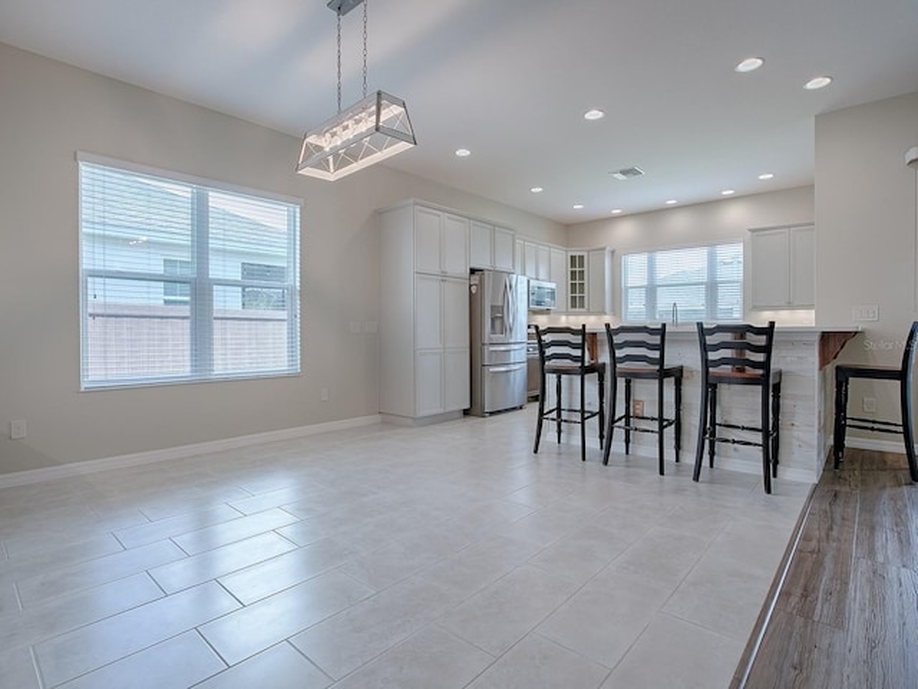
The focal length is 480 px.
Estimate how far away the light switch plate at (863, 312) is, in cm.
409.0
